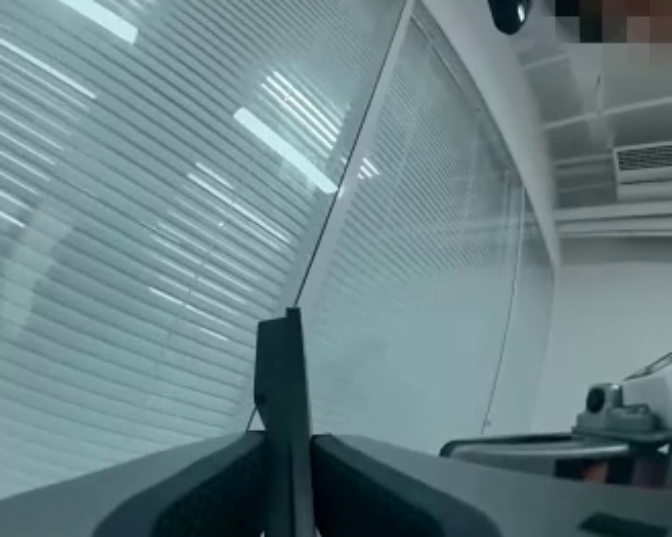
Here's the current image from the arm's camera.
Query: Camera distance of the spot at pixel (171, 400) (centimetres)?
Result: 37.0 centimetres
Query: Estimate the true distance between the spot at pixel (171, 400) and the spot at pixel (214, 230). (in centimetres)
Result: 25.5 centimetres
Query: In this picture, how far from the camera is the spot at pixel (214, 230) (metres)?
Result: 0.424 metres
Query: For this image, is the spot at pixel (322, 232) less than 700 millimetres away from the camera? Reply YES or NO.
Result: YES
